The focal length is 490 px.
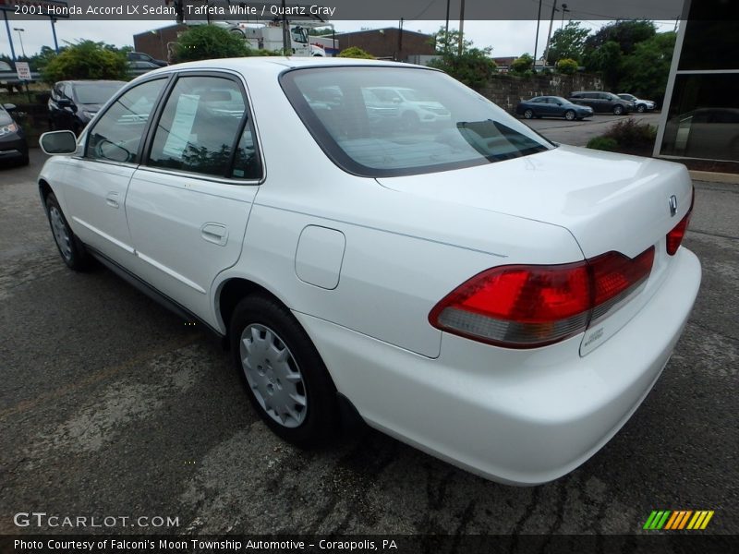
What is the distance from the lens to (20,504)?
195 centimetres

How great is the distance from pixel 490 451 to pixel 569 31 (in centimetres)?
6640

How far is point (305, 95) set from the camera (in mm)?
2031

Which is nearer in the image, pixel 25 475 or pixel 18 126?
pixel 25 475

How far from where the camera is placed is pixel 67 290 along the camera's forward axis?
4004 mm

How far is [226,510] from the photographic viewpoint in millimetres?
1914

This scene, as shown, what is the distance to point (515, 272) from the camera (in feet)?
4.34

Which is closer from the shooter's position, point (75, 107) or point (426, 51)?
point (75, 107)

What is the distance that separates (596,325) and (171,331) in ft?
9.08

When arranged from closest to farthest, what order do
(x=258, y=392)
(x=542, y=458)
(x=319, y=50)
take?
(x=542, y=458) → (x=258, y=392) → (x=319, y=50)

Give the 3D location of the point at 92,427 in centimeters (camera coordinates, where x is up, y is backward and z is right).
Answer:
(-74, -238, -136)

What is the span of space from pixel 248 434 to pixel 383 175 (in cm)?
141

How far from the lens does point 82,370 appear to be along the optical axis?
286 centimetres

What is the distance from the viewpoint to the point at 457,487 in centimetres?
200

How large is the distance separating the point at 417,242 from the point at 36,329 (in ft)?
10.3

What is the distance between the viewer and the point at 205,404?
8.36 ft

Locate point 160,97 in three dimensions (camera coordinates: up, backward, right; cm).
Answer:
(101, -273, -117)

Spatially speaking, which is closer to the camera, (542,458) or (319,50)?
(542,458)

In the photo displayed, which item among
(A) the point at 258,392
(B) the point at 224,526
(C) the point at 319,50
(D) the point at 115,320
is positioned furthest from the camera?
(C) the point at 319,50

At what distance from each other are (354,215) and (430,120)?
900mm

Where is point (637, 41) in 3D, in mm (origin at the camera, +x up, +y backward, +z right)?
(22897, -47219, 26033)

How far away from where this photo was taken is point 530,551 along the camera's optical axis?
1.73 m

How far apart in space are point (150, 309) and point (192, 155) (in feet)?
5.42
